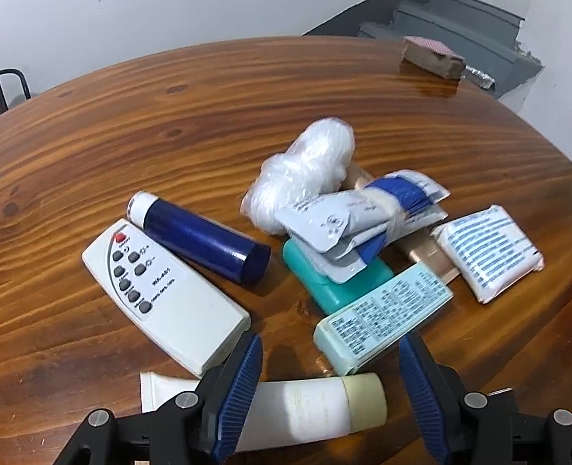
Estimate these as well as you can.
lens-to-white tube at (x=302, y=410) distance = 9.9 cm.
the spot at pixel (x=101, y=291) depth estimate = 15.4 cm.
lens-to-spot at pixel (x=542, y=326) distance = 14.1 cm.
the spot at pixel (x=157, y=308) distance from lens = 13.4 cm.
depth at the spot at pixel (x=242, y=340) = 10.6 cm.
